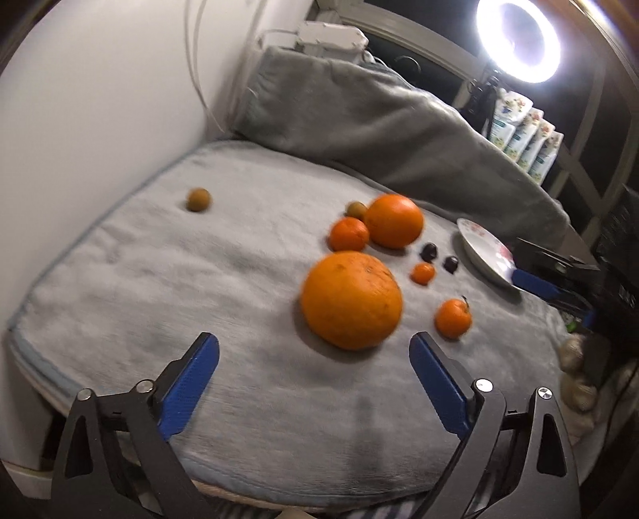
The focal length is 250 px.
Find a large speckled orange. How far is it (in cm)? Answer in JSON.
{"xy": [351, 298], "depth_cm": 14.2}
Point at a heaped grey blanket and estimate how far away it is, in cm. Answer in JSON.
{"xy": [344, 116], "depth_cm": 36.1}
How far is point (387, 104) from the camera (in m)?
0.33
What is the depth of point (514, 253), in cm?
11.8
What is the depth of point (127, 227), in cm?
17.5
